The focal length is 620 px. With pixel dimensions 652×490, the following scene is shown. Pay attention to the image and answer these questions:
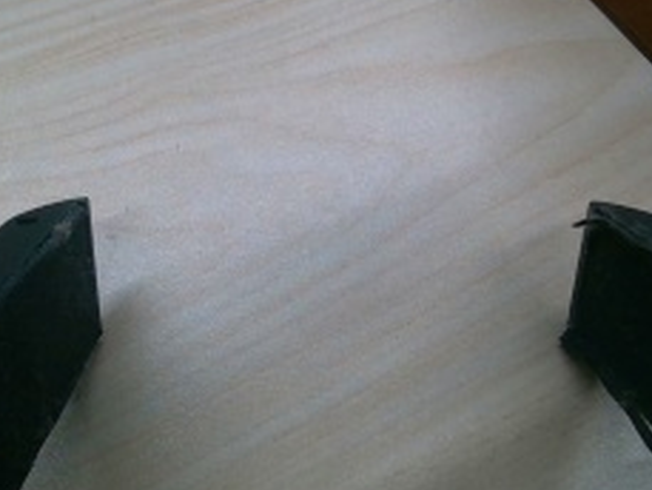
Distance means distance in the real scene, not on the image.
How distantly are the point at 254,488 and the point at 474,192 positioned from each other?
6.3 centimetres

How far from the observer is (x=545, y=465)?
9.5cm

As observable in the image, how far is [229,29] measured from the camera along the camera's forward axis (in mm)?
128

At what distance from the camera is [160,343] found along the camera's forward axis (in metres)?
0.099

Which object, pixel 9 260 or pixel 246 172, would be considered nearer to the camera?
pixel 9 260

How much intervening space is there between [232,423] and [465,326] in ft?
0.132

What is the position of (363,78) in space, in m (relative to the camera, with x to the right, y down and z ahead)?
(0.007, -0.034, 0.125)

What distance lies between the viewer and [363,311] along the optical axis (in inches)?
4.07

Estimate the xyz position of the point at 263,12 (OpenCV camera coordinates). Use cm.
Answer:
(-1.4, -5.0, 13.1)

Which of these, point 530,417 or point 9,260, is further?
point 530,417

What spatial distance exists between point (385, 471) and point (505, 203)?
0.051 metres

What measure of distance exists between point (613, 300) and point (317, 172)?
0.176 feet

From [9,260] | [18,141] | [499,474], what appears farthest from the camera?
[18,141]

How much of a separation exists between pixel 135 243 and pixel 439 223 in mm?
54

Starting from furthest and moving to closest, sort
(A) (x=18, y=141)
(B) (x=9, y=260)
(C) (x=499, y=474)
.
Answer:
(A) (x=18, y=141), (C) (x=499, y=474), (B) (x=9, y=260)

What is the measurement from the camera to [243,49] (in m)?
0.126

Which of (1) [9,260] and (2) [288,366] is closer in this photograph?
(1) [9,260]

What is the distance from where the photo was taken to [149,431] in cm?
9.3

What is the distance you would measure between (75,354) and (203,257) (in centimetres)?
2.8

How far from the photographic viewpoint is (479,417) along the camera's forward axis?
9.7 centimetres

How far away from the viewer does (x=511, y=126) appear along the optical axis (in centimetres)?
12.1

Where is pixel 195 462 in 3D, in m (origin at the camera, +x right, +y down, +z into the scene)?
(-0.019, 0.032, 0.092)

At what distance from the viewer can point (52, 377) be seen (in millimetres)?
77
